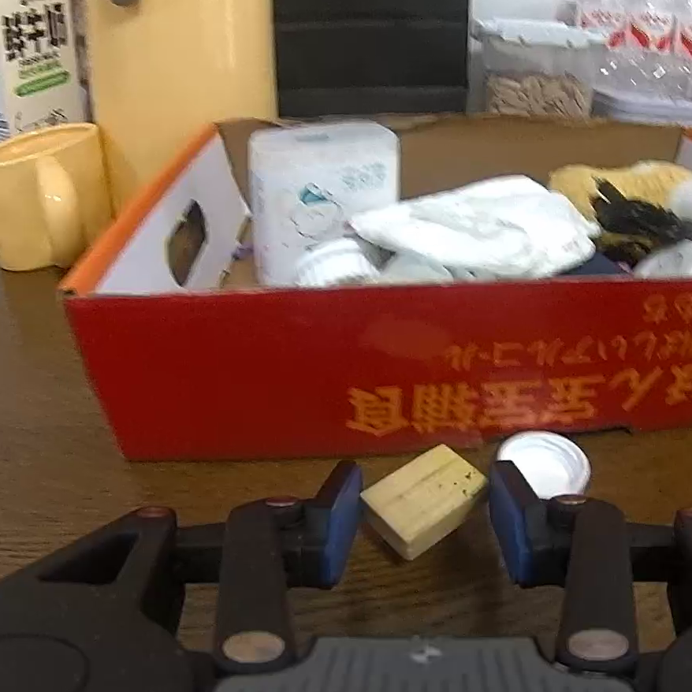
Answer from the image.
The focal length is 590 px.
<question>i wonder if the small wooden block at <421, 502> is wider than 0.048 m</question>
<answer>No</answer>
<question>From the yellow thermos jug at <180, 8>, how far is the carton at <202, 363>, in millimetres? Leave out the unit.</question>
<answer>271</answer>
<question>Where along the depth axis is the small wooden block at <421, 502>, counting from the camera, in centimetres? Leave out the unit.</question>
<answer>15.1</answer>
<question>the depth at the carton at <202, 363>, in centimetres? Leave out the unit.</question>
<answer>17.0</answer>
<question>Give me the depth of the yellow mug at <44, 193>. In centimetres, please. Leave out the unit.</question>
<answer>28.0</answer>
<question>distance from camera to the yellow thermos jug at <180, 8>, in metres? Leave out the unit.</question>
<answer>0.310</answer>
